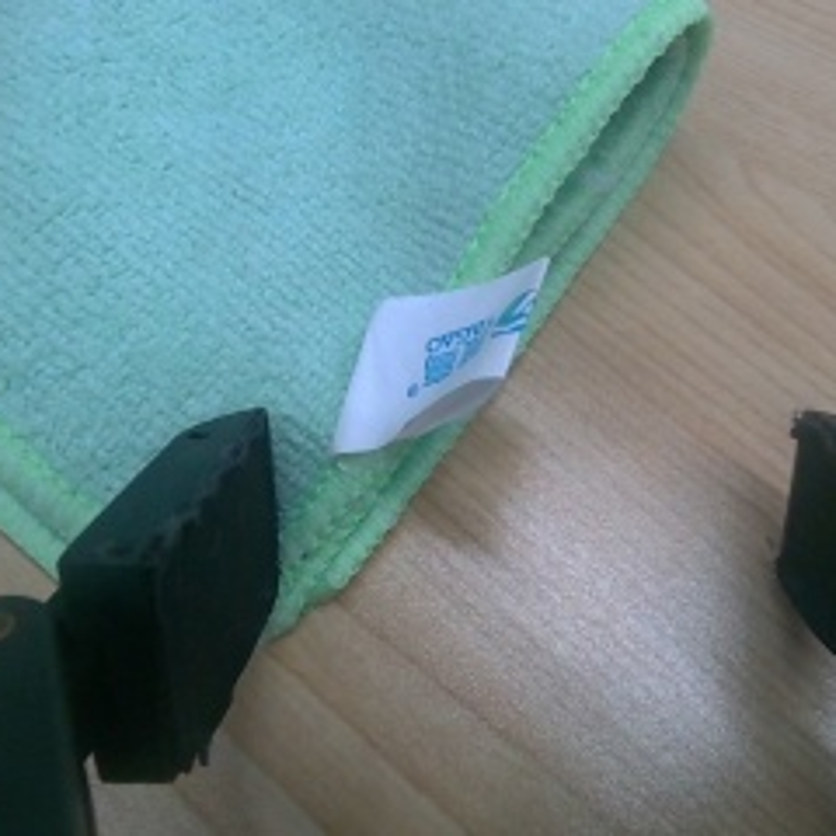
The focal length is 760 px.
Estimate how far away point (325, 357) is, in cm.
9.6
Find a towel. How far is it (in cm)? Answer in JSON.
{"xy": [193, 172], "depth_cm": 10.7}
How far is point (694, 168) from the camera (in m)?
0.135
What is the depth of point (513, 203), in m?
0.094
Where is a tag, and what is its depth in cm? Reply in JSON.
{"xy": [437, 350], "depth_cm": 9.5}
